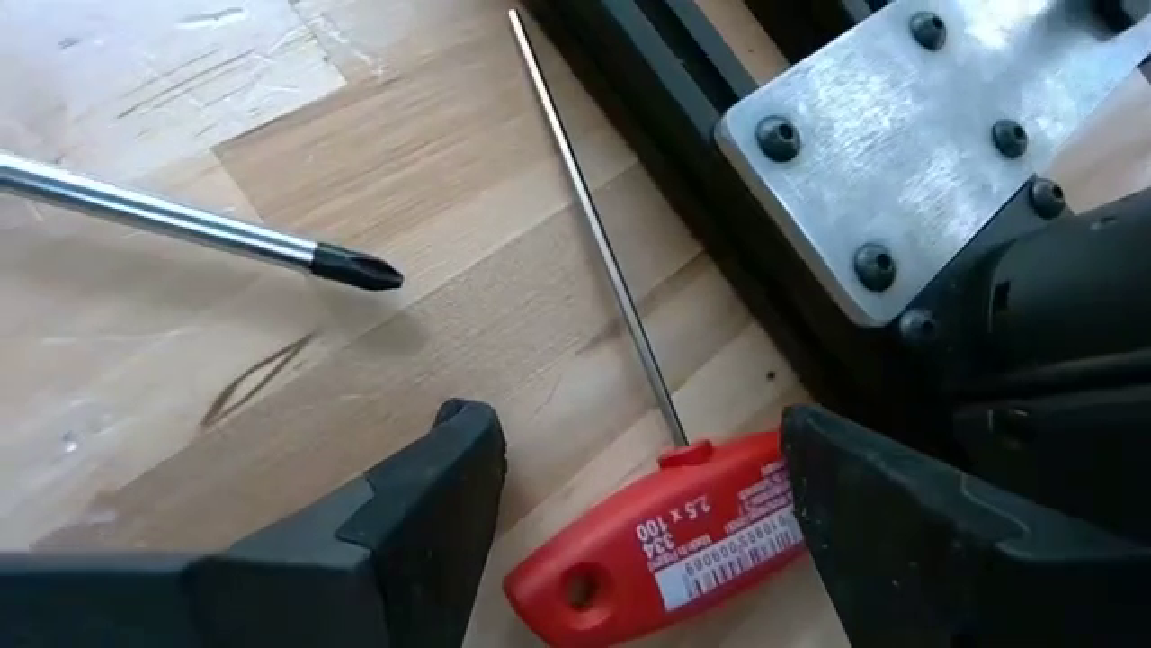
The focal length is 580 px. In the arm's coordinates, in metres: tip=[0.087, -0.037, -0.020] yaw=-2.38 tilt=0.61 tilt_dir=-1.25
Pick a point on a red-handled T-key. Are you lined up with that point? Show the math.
Red-handled T-key: pixel (675, 530)
Going straight down, the gripper lands at: (637, 424)
Gap right in the picture ≈ 0.002 m
Gap up in the picture ≈ -0.017 m
Picture right, in the arm's axes = (cos(yaw), sin(yaw)) = (cos(-2.38), sin(-2.38)) = (-0.724, -0.690)
Picture up, in the arm's axes = (-sin(yaw), cos(yaw)) = (0.690, -0.724)
Move = gap right × picture right + gap up × picture up = 0.002 × (-0.724, -0.690) + (-0.017) × (0.690, -0.724) = (-0.013, 0.011) m
New position = tip + move = (0.087, -0.037) + (-0.013, 0.011) = (0.074, -0.026) m
Distance to move = √((-0.013)² + 0.011²) = 0.017 m
Lined up (within 0.02 m)? 0.017 < 0.02, so yes
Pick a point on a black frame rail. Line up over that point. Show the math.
Black frame rail: pixel (700, 162)
Going straight down, the gripper lands at: (637, 424)
Gap right in the picture ≈ 0.012 m
Gap up in the picture ≈ 0.053 m
Picture right, in the arm's axes = (cos(yaw), sin(yaw)) = (cos(-2.38), sin(-2.38)) = (-0.724, -0.690)
Picture up, in the arm's axes = (-sin(yaw), cos(yaw)) = (0.690, -0.724)
Move = gap right × picture right + gap up × picture up = 0.012 × (-0.724, -0.690) + 0.053 × (0.690, -0.724) = (0.028, -0.047) m
New position = tip + move = (0.087, -0.037) + (0.028, -0.047) = (0.115, -0.084) m
Distance to move = √(0.028² + (-0.047)²) = 0.055 m
Lined up to begin with (within 0.02 m)? 0.055 ≥ 0.02, so no
